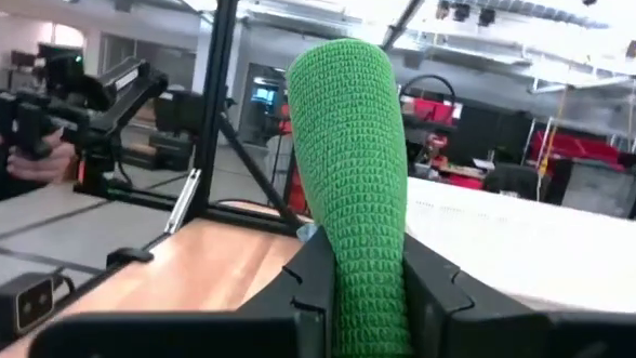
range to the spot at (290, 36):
183.5 inches
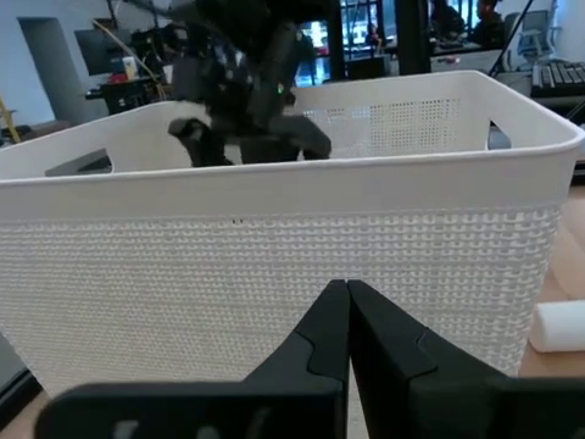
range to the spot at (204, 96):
13.1 inches
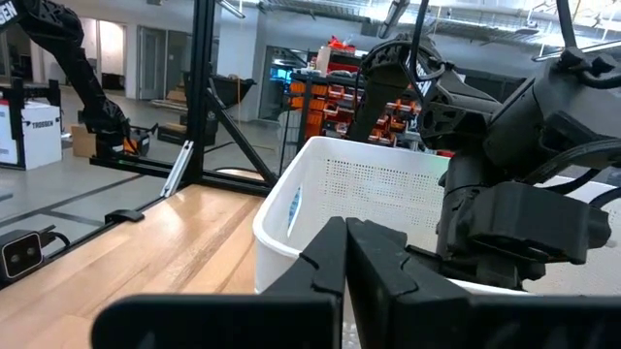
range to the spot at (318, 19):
181.9 inches
